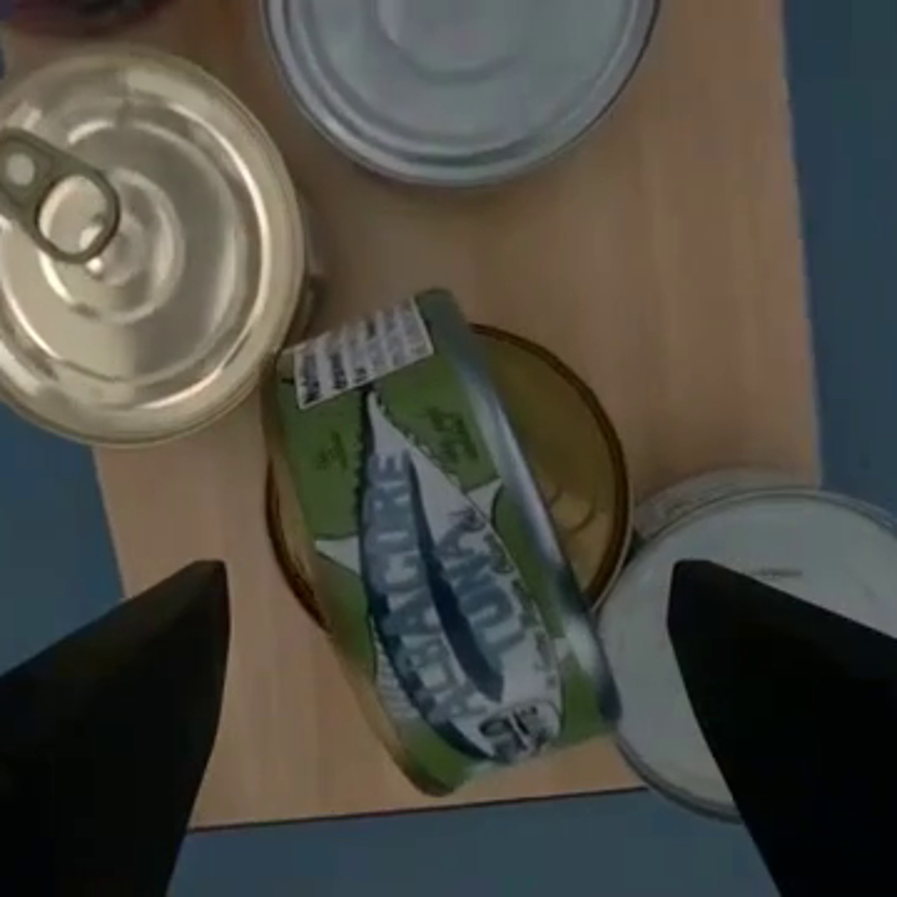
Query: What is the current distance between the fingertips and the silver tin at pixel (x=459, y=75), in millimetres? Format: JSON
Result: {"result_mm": 102}
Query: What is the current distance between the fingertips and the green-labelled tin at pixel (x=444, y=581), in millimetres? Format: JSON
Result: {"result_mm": 2}
